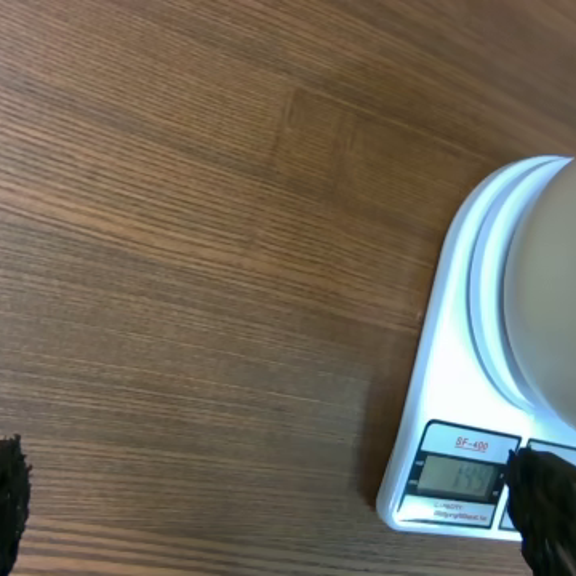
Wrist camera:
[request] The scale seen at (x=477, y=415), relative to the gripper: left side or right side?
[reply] Right
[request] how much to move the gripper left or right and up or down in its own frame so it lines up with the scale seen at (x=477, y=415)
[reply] 10.2 centimetres right and 10.5 centimetres down
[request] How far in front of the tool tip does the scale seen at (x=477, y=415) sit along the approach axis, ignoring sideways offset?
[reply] 14.2 centimetres
